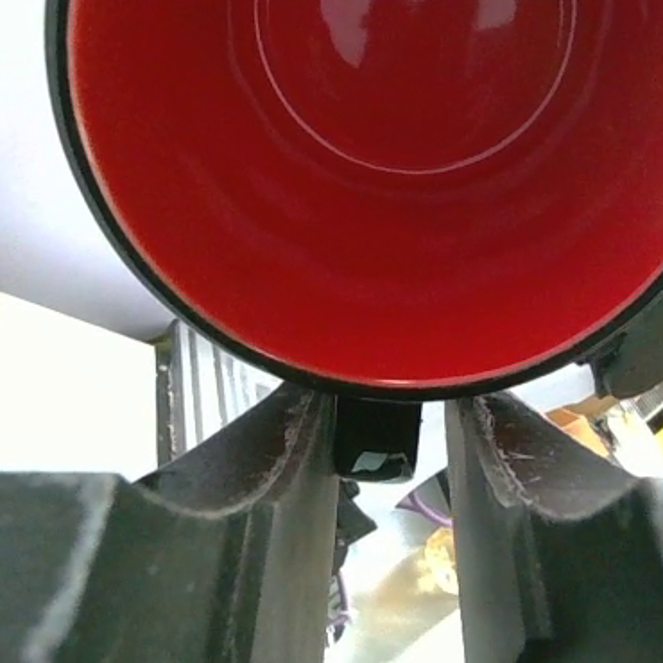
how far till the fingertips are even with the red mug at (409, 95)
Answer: 29 millimeters.
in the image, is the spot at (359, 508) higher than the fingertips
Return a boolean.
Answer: False.
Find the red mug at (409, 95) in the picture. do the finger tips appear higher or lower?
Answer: Lower.
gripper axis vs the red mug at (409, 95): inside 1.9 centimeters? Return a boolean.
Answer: False
